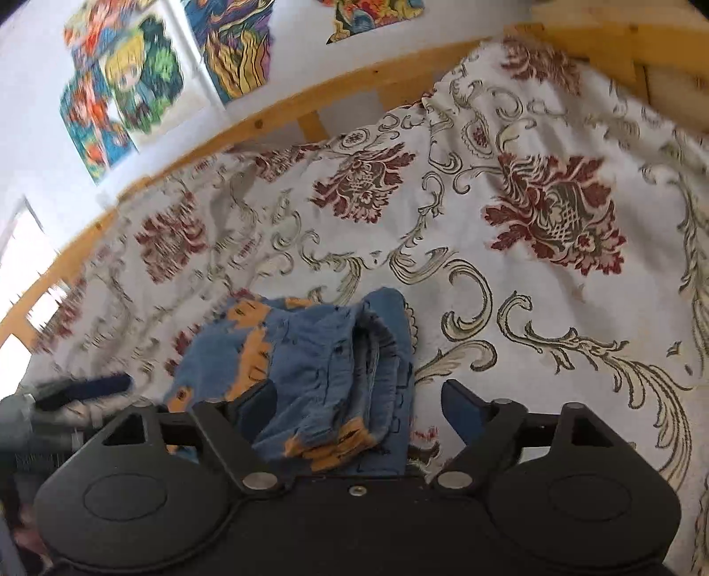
For the white bedspread at pixel (510, 310) and pixel (591, 486), which is farther from the camera?
Answer: That's the white bedspread at pixel (510, 310).
For pixel (590, 273) and pixel (382, 151), which is farther from the camera?
Answer: That's pixel (382, 151).
For pixel (184, 274) and pixel (102, 196), which is farther from the camera?
Answer: That's pixel (102, 196).
For pixel (565, 58) and pixel (255, 29), which is farther from the camera?
Answer: That's pixel (255, 29).
how far pixel (565, 58) from the white bedspread at pixel (510, 310)
Give it in m.
Answer: 0.511 metres or so.
how far between pixel (590, 273) and pixel (102, 196)
Give it in m.
Answer: Around 1.281 metres, point to point.
